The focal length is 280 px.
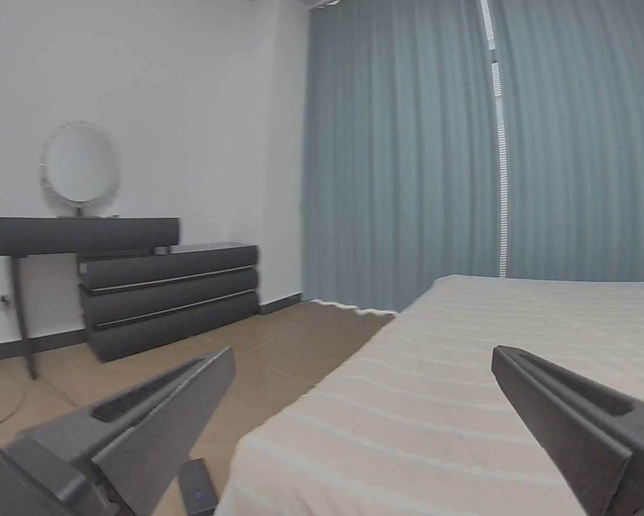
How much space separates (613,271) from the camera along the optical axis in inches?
46.21

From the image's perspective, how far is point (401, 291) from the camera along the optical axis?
2.029 metres

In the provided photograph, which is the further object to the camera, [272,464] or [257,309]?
[257,309]

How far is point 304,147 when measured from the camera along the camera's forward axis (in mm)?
2373

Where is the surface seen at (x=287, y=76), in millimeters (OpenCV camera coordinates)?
(-342, -1560, 2109)

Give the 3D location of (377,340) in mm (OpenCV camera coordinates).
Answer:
(146, 226, 736)

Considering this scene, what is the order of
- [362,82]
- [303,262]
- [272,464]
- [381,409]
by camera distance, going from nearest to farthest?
1. [272,464]
2. [381,409]
3. [362,82]
4. [303,262]

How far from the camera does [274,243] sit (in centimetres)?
224.7

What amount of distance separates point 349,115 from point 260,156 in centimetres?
79.8

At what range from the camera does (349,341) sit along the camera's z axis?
1735 millimetres

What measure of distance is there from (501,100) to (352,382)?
1.922m

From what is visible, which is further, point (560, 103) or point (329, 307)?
point (329, 307)

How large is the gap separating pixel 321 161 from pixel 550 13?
2.183 m

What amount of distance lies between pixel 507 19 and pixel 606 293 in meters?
1.938

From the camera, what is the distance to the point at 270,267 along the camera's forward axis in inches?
88.30

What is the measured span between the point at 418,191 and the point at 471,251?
56.6cm

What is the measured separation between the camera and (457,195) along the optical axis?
5.587 ft

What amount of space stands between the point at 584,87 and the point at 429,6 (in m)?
1.364

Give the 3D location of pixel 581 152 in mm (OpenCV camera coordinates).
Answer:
(1614, -616, 1190)

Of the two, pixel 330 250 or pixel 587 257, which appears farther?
pixel 330 250

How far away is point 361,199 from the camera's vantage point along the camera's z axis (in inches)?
83.04

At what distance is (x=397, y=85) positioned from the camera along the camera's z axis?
181.8 cm

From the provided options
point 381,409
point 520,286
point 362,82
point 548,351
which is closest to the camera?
point 381,409
